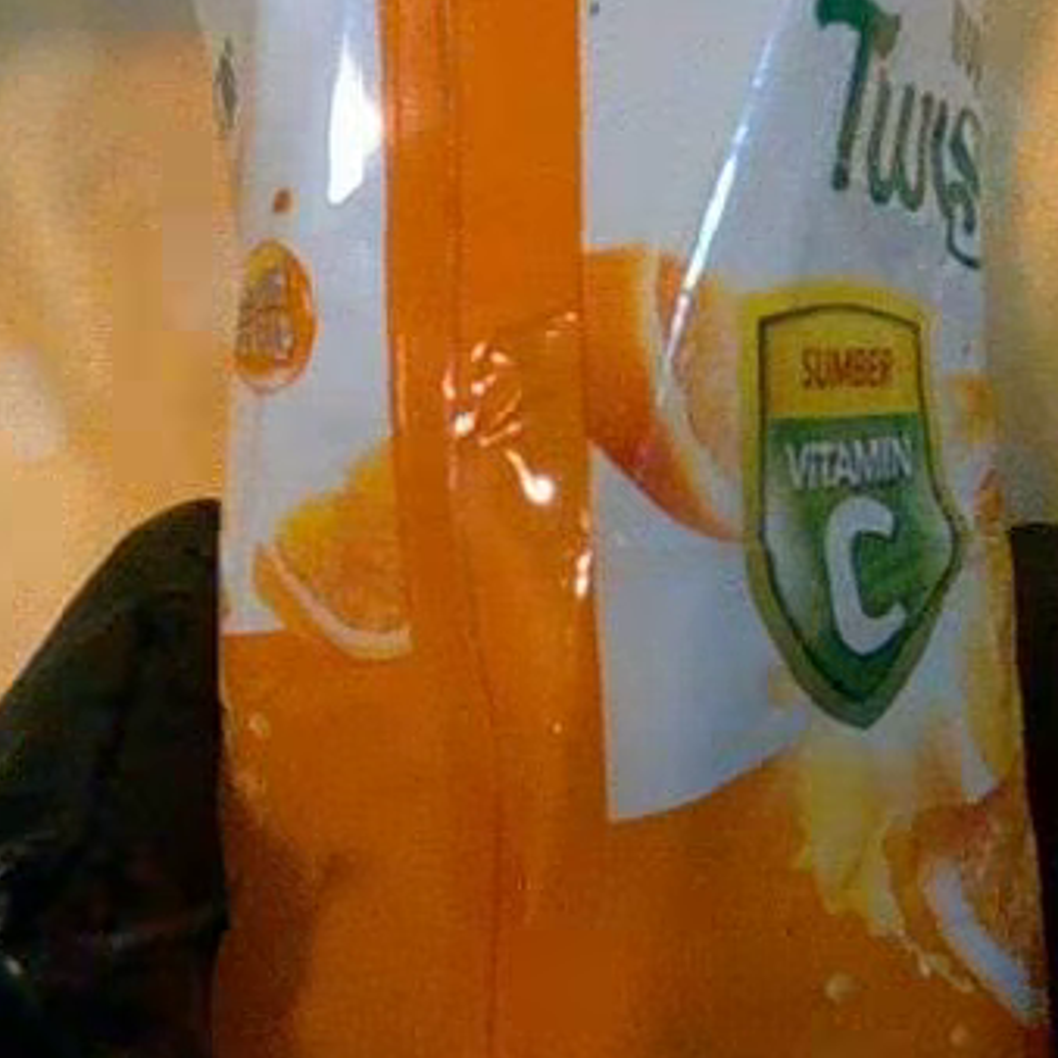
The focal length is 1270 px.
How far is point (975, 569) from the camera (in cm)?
7.1
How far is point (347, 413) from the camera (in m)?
0.068
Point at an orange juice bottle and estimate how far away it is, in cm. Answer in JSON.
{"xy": [631, 831], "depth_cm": 6.4}
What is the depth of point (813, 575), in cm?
6.5
